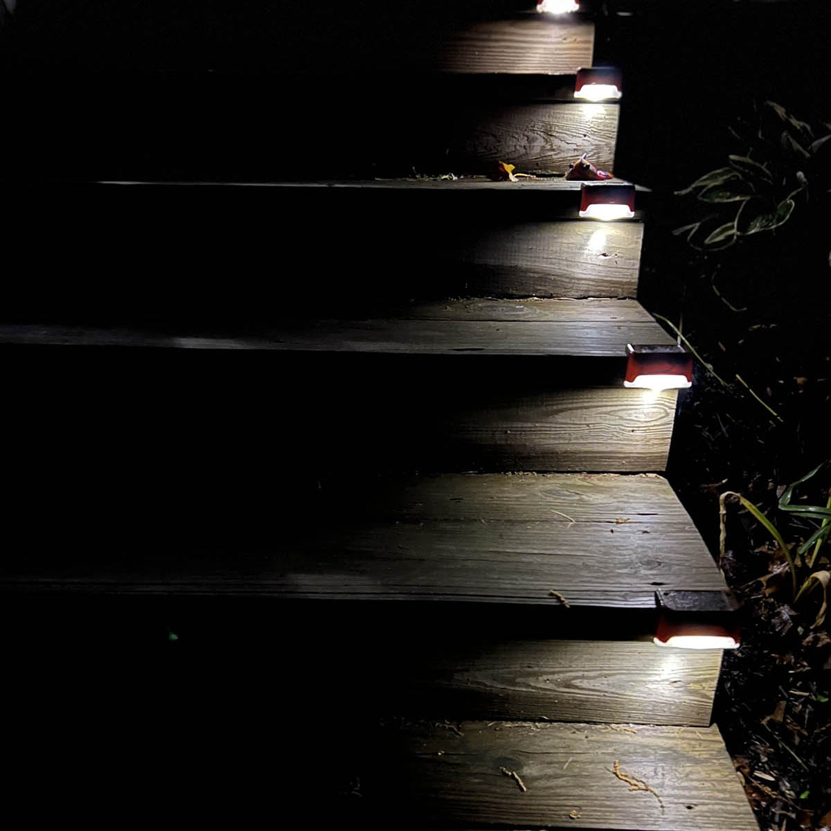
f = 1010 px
Operator: Please compare pixel (568,364) and the light fixture housing at (697,619) and say which is nearer to the camera.
Robot: the light fixture housing at (697,619)
Operator: Please compare pixel (140,379) and the wooden step at (389,593) and say which is nearer to the camera.
Robot: the wooden step at (389,593)
Operator: Give me the range from the camera to pixel (277,660).
Robot: 1.46 m
Operator: Determine whether pixel (334,489) is located at a distance greater than 2.9 m from the camera. Return a boolean.
Robot: false
